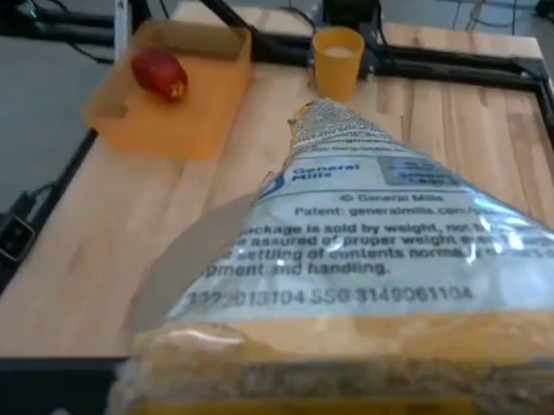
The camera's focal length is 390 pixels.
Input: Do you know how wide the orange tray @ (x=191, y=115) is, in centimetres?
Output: Just about 20.6 cm.
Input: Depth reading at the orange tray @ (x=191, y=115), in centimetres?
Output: Looks like 63.6 cm.
